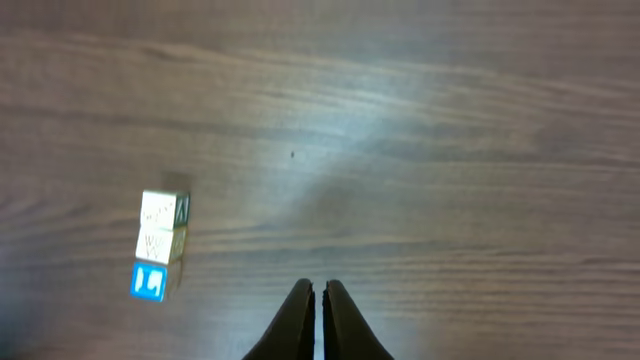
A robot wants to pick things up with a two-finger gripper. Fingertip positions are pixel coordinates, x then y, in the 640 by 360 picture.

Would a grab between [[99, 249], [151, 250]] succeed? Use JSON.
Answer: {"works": false, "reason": "finger_hits_object"}

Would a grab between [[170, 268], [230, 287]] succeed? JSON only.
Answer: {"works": false, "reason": "finger_hits_object"}

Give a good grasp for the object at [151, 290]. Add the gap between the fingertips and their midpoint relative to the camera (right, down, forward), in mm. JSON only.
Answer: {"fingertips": [[136, 238], [195, 260]], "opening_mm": 61, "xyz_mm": [-145, 68, 308]}

